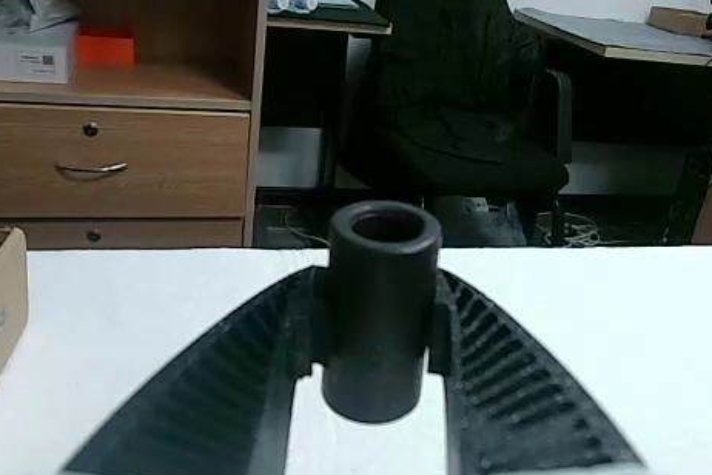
Question: Width of the black sleeve at (382, 309) please. Report lengths in centimetres. Number only.
Answer: 1.8

Question: Okay, and how long is the black sleeve at (382, 309) in centimetres? Number only.
Answer: 4.2

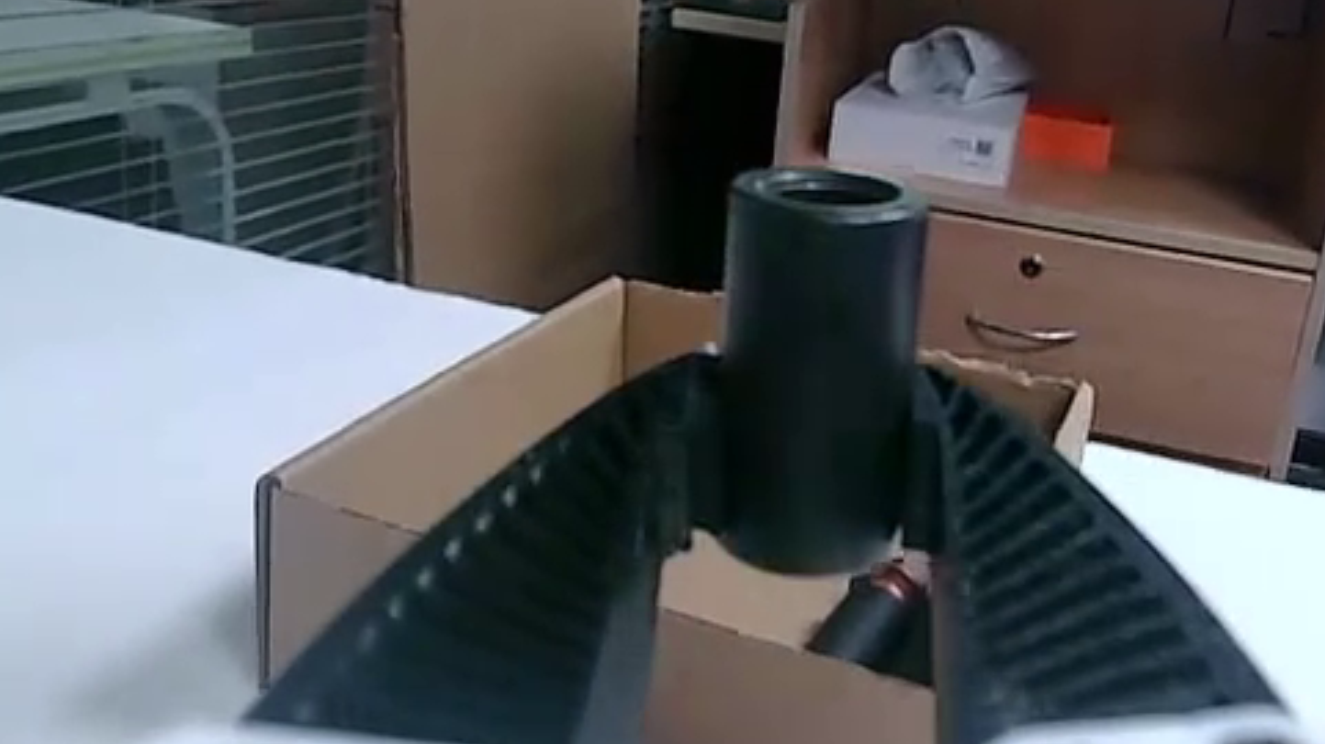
Question: Width of the upright black sleeve at (825, 365) please. Report lengths in centimetres. Number only.
Answer: 2.0

Question: Okay, and how long is the upright black sleeve at (825, 365) in centimetres? Number only.
Answer: 4.1

